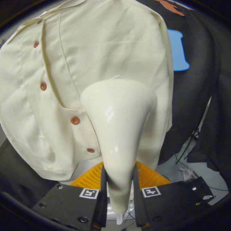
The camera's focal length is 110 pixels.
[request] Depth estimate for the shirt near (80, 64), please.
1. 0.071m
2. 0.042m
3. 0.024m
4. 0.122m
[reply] 4
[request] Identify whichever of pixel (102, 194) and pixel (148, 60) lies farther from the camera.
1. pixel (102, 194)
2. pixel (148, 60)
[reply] 2
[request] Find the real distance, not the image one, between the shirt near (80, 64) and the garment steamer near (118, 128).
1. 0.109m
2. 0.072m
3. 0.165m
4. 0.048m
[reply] 1
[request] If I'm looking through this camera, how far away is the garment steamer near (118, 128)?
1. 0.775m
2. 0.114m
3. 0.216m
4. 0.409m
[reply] 2
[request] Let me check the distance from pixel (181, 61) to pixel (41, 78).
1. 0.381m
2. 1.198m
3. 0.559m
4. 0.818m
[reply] 3
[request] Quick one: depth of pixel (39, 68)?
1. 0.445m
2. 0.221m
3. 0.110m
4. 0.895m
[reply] 3
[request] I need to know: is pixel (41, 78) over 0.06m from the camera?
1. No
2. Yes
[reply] 2
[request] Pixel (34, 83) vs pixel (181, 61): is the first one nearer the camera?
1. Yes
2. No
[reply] 1
